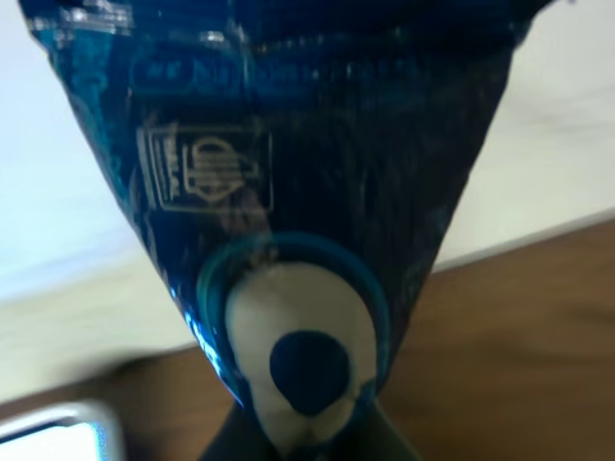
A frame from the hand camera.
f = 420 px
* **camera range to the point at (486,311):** 35 cm.
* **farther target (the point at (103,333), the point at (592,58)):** The point at (103,333).
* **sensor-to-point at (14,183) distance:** 21 cm.
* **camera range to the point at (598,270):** 36 cm.
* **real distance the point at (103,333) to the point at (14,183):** 15 cm.
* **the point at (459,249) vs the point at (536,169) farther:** The point at (459,249).
